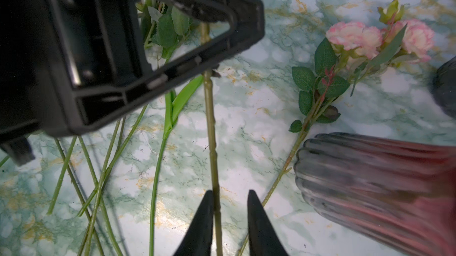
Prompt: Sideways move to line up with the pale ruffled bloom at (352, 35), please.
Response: Best guess: 0.173 m to the right.

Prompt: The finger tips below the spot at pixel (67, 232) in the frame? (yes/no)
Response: No.

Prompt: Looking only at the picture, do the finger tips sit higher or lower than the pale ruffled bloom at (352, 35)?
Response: The finger tips are lower in the picture.

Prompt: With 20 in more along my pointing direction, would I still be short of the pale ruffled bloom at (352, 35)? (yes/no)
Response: No

